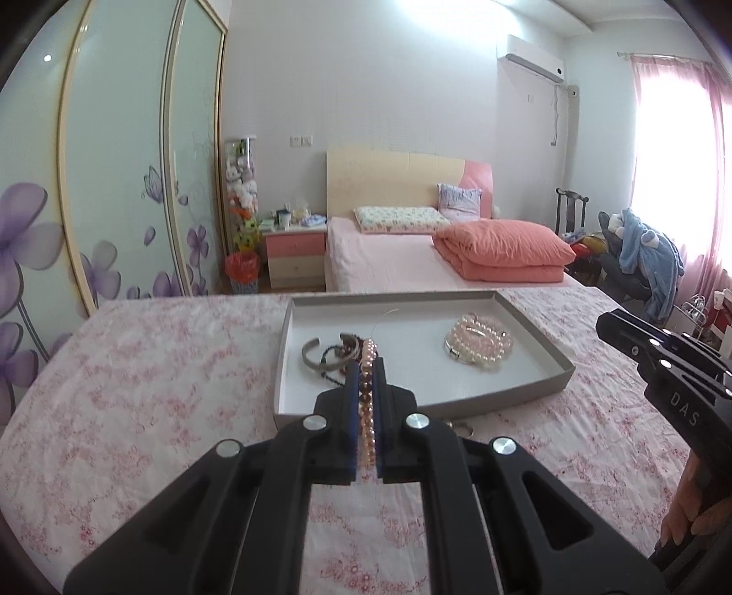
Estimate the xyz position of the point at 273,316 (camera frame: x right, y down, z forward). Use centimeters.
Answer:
(-13.5, 2.7, 40.0)

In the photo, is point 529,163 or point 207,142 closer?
point 207,142

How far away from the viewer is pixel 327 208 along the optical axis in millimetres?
2142

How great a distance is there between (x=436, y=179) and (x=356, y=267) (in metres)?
1.340

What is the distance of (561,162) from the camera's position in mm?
2298

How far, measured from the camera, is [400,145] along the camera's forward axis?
6.781 feet

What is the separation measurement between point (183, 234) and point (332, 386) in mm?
1585

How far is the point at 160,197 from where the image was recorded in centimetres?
110.8

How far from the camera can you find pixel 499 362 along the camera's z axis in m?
0.318

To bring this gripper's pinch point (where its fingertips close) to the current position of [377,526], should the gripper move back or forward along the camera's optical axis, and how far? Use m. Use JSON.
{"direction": "forward", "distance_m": 0.023}

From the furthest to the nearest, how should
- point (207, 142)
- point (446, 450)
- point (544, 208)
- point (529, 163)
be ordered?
point (544, 208) > point (529, 163) > point (207, 142) > point (446, 450)

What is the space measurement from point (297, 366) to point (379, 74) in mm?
2385

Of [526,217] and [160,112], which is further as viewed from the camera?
[526,217]

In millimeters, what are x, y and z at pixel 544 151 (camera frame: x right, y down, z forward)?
(1903, -1558, 2224)

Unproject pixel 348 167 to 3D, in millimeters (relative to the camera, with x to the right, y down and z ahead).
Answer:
(-130, -1023, 2035)

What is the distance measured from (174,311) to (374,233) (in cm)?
156.9

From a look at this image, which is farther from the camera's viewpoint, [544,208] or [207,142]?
[544,208]

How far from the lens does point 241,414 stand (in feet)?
0.786

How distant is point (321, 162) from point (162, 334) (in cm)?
204.6

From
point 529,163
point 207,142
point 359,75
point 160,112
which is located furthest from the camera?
point 529,163

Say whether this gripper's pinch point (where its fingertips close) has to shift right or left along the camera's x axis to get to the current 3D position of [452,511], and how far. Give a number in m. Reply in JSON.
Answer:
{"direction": "right", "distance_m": 0.018}

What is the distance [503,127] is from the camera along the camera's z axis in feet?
6.795

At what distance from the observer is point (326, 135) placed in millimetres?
1942

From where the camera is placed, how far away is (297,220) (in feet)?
6.635

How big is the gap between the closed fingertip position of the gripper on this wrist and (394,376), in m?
0.180

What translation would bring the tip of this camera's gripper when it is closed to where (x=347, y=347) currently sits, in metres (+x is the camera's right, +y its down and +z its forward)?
(-0.020, 0.022, 0.195)

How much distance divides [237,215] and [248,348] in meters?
1.923
